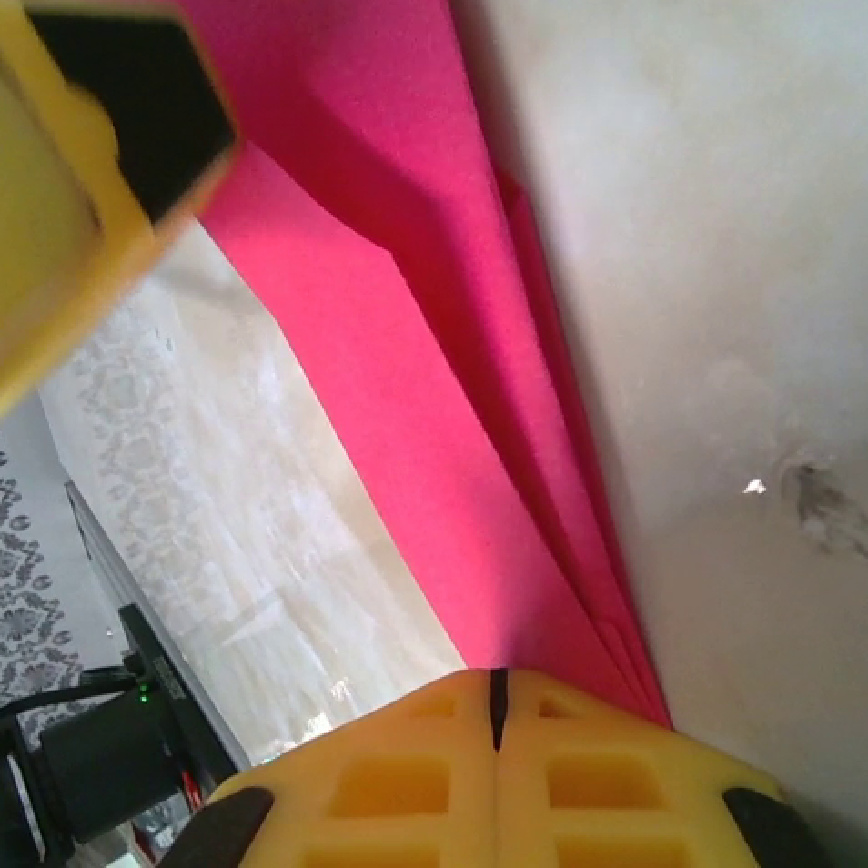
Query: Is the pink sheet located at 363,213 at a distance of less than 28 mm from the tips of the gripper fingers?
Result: nope
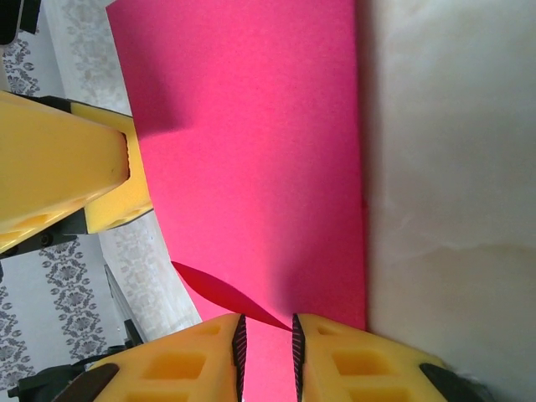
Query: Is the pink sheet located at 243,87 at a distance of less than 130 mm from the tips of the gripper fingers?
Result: yep
